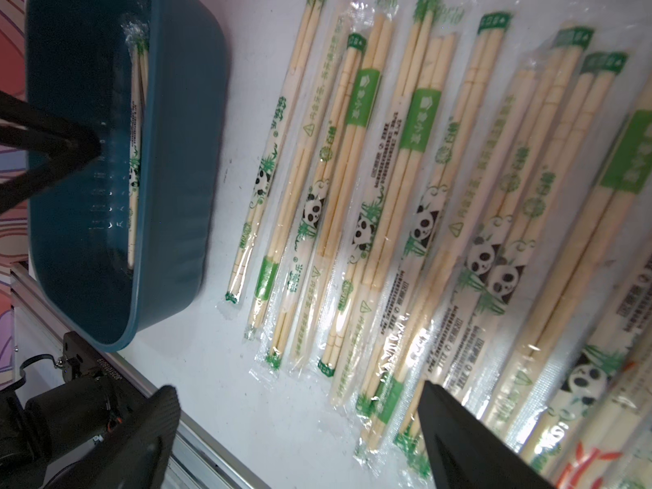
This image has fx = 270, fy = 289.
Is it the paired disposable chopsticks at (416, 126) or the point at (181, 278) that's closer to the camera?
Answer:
paired disposable chopsticks at (416, 126)
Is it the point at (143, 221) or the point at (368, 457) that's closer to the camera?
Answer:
point at (143, 221)
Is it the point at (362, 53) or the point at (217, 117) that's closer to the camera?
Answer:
point at (362, 53)
